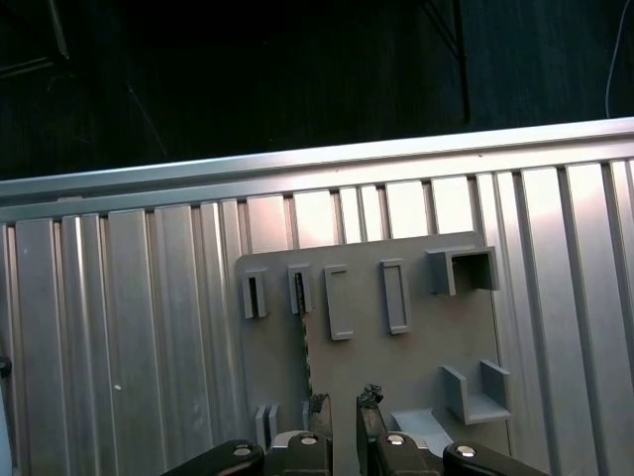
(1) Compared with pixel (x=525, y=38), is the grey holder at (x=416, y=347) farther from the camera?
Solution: Nope.
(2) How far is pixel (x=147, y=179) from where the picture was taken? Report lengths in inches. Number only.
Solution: 13.1
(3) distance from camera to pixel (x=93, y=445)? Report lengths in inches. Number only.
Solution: 12.7
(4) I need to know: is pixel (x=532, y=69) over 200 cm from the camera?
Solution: Nope.
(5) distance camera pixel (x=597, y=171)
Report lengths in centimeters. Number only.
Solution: 33.9
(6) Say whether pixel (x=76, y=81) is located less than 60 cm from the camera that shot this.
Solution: Nope.
